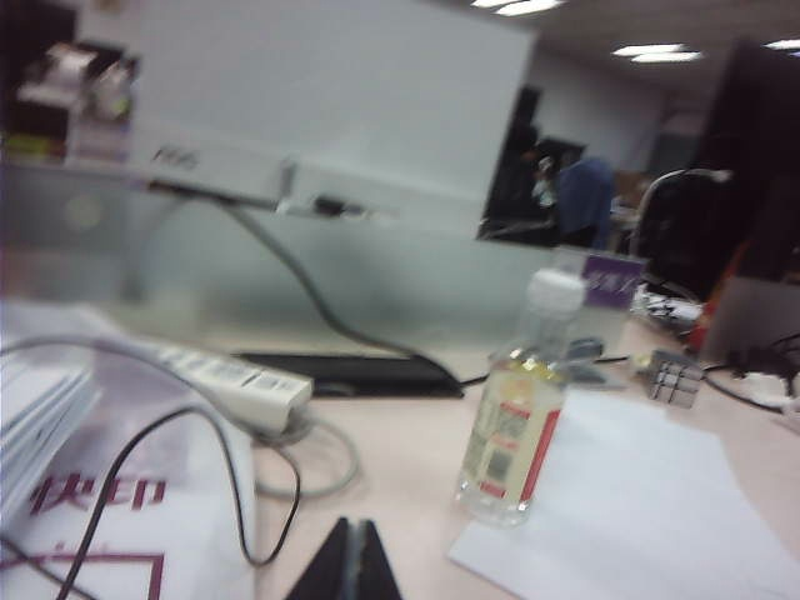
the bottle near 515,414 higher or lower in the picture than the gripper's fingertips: Higher
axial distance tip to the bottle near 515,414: 27 centimetres
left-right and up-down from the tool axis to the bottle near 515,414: Right by 8 centimetres; down by 20 centimetres
